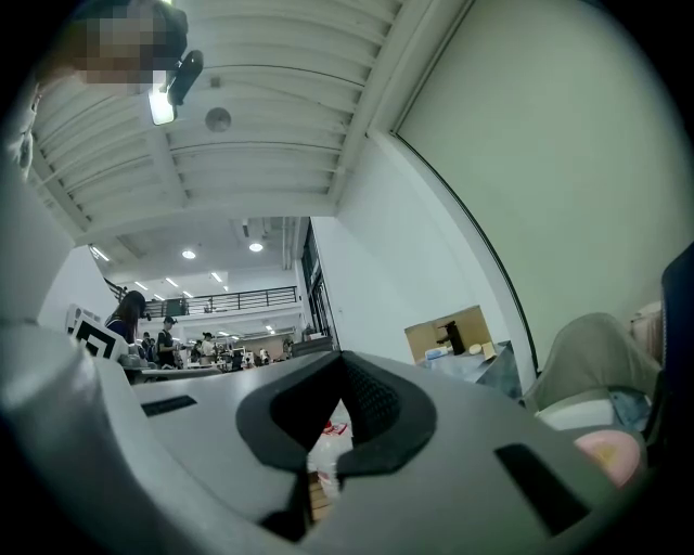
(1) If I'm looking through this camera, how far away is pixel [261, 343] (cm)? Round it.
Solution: 423 cm
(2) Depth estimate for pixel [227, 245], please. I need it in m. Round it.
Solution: 4.59 m
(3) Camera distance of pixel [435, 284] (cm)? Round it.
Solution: 93 cm
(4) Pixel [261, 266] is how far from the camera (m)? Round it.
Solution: 5.27 m
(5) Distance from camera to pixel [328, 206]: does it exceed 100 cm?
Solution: Yes
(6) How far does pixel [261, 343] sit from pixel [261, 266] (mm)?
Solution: 2534 mm
